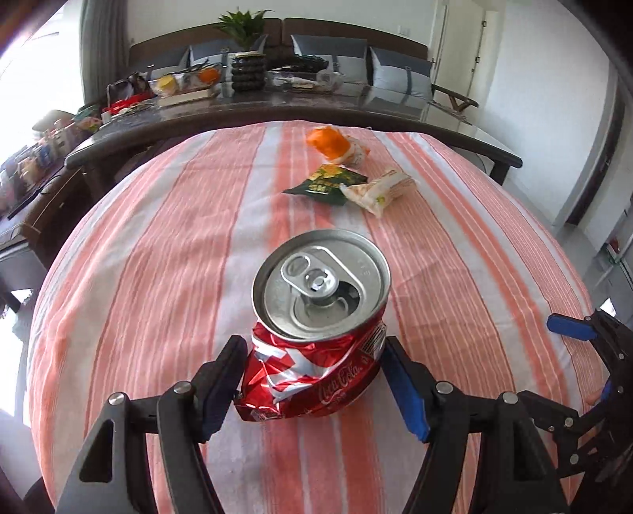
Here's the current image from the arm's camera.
Prompt: Point to the striped cloth, then give the depth in cm.
Response: (158, 237), 17.0 centimetres

